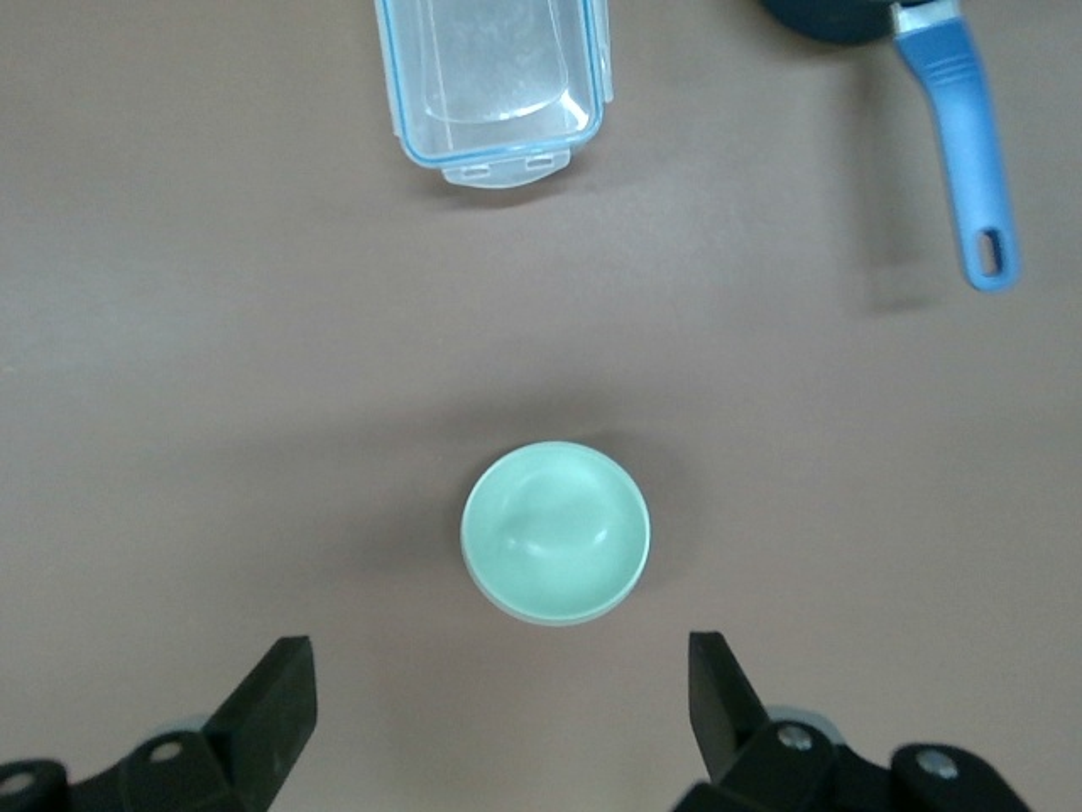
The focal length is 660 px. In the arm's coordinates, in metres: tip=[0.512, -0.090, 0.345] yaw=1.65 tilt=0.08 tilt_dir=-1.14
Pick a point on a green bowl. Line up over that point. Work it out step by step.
Green bowl: pixel (553, 516)
Spot straight below the gripper: (563, 420)
Gap right in the image ~ -0.007 m
Gap up in the image ~ -0.075 m
Image right, in the arm's axes = (cos(yaw), sin(yaw)) = (cos(1.65), sin(1.65)) = (-0.079, 0.997)
Image up, in the arm's axes = (-sin(yaw), cos(yaw)) = (-0.997, -0.079)
Move = gap right * image right + gap up * image up = -0.007 * (-0.079, 0.997) + (-0.075) * (-0.997, -0.079) = (0.075, -0.001) m
Goal = tip + move = (0.512, -0.090) + (0.075, -0.001) = (0.587, -0.091) m
Distance to move = sqrt(0.075**2 + (-0.001)**2) = 0.075 m
Lined up to begin with (within 0.02 m)? 0.075 >= 0.02, so no
